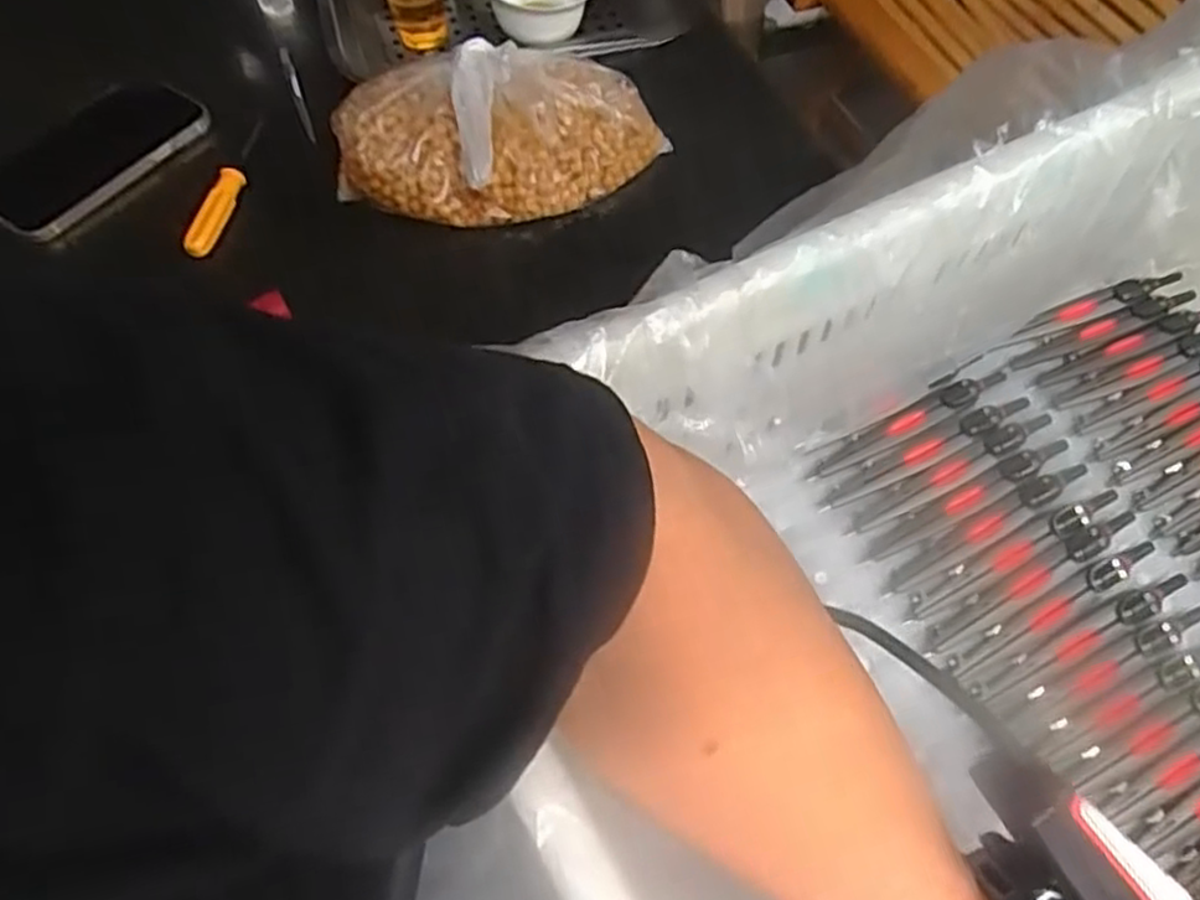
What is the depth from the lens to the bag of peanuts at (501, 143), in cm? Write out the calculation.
Edges: (339, 182), (667, 139)
Actual size across the view ≈ 22.4 cm
Apparent size = sqrt((667 - 339)^2 + (182 - 139)^2) = 331 px
Focal length ≈ 840 px
Distance from the camera = focal length * actual size / apparent size = 840 * 22.4 / 331 = 56.8 cm
